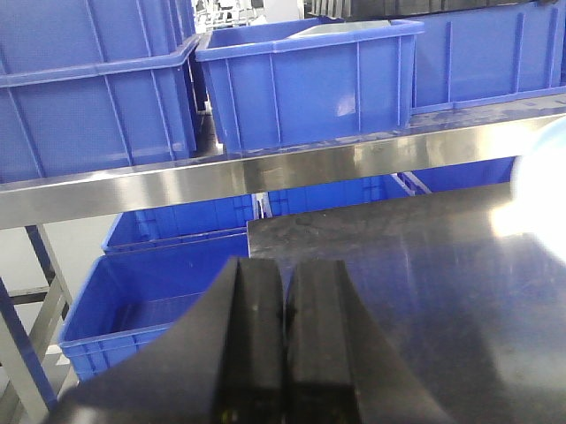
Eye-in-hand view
| sensor-to-shelf located at (265,172) distance | 0.658 m. |
